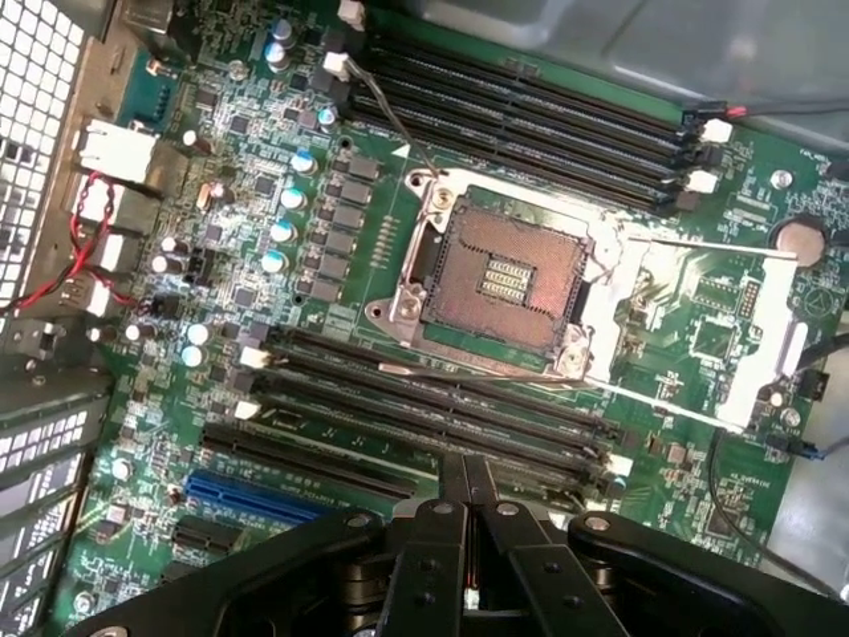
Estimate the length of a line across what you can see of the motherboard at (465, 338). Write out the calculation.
Physical size ≈ 24.7 cm
Opposite edges: (119, 312), (794, 363)
Size in pixels = √((794 − 119)² + (363 − 312)²) = 677 px
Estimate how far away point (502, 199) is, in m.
0.215
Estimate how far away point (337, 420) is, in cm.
21.3
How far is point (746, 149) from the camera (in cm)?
21.7
